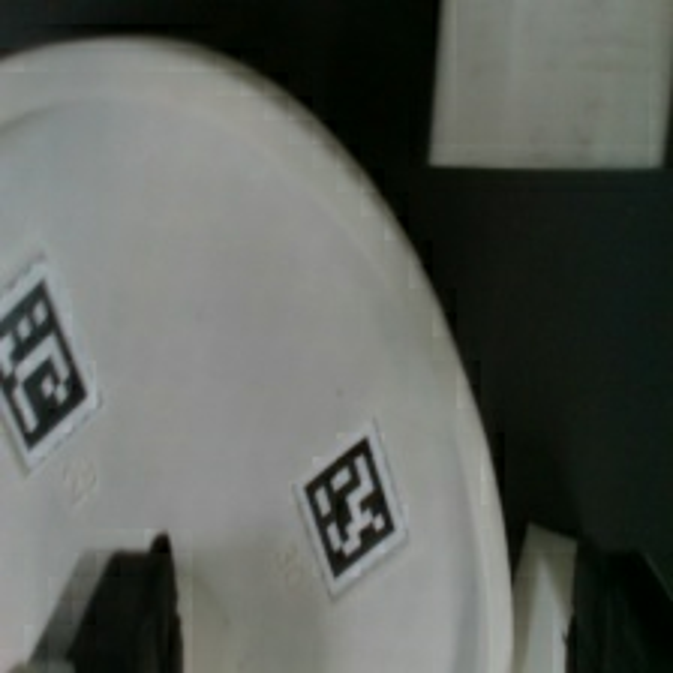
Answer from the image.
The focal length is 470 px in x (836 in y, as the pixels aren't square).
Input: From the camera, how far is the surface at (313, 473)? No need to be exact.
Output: 13 cm
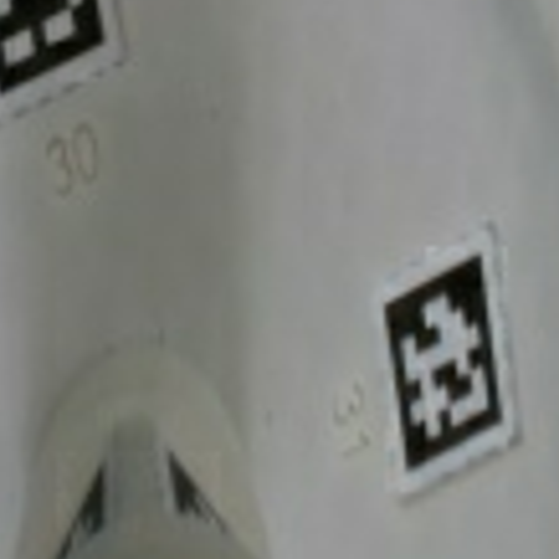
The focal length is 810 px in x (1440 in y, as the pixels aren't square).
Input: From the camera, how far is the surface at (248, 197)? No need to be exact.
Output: 15 cm
